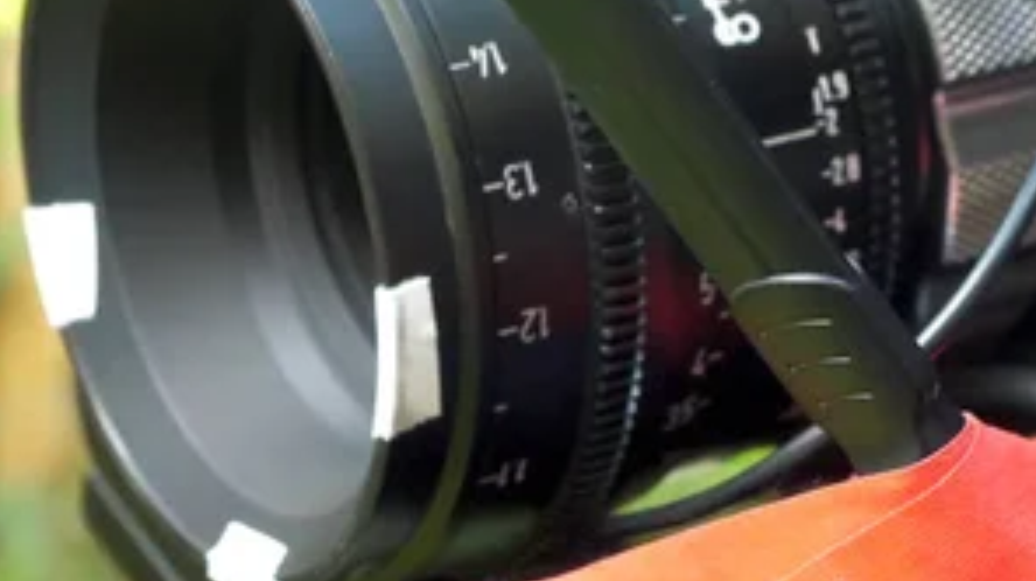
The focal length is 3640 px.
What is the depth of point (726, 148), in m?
0.494
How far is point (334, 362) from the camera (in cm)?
66.2
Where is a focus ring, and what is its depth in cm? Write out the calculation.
Pixel: (610, 330)
Opposite edges: (589, 526), (600, 127)
Size in pixels = sqrt((600 - 589)^2 + (526 - 127)^2) = 399 px
Actual size ≈ 6.4 cm
Depth = focal length * actual size / size in pixels = 3640 * 6.4 / 399 = 58.4 cm
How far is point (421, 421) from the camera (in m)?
0.572
